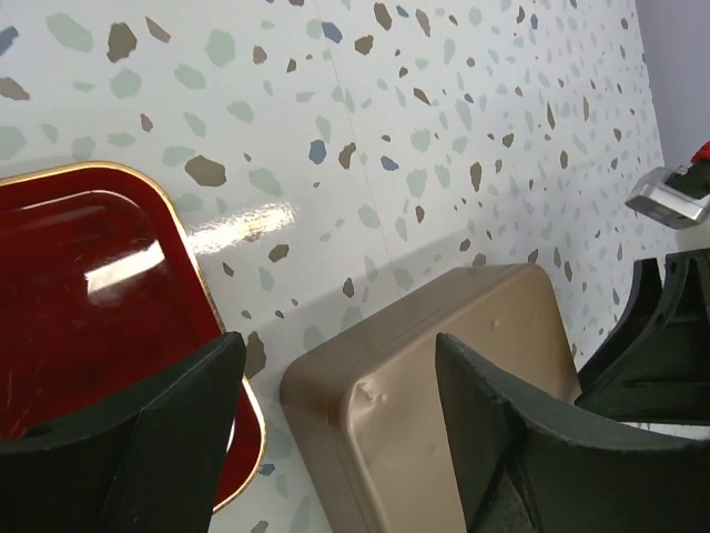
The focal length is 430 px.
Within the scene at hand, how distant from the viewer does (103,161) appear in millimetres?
183

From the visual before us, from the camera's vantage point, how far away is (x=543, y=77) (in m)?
0.420

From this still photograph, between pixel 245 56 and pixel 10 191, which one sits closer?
pixel 10 191

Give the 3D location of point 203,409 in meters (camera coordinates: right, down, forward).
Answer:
(-0.041, 0.036, 0.110)

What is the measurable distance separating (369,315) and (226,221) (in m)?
0.109

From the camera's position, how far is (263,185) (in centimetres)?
24.6

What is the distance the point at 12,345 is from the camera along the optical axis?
0.177m

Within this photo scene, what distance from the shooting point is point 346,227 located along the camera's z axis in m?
0.278

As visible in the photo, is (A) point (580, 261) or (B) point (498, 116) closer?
(B) point (498, 116)

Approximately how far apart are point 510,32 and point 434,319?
0.999 feet

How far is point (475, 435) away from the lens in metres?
0.102

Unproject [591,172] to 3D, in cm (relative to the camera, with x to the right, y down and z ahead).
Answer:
(25.0, -10.6, 46.7)

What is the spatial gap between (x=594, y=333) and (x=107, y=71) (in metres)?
0.472

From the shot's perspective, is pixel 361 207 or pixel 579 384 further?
pixel 579 384

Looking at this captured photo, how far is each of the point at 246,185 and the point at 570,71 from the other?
1.279ft

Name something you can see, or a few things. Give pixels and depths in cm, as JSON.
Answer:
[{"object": "tin", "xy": [402, 428], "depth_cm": 20.8}, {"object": "tray", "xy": [90, 299], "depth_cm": 19.4}]

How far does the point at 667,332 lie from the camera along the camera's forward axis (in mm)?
261

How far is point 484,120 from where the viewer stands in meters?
0.364
